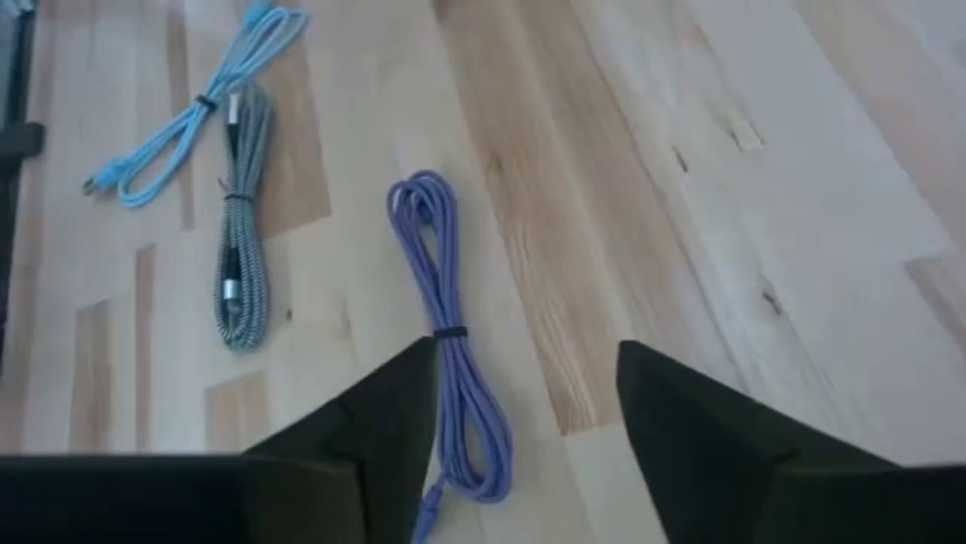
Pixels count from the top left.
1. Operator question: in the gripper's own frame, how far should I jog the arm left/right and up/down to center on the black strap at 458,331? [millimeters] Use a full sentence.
The alignment correction needed for the black strap at 458,331 in gripper coordinates is 23 mm to the left and 49 mm down.
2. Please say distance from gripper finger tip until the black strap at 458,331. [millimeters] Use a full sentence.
Measured from the fingertips, the black strap at 458,331 is 122 mm away.
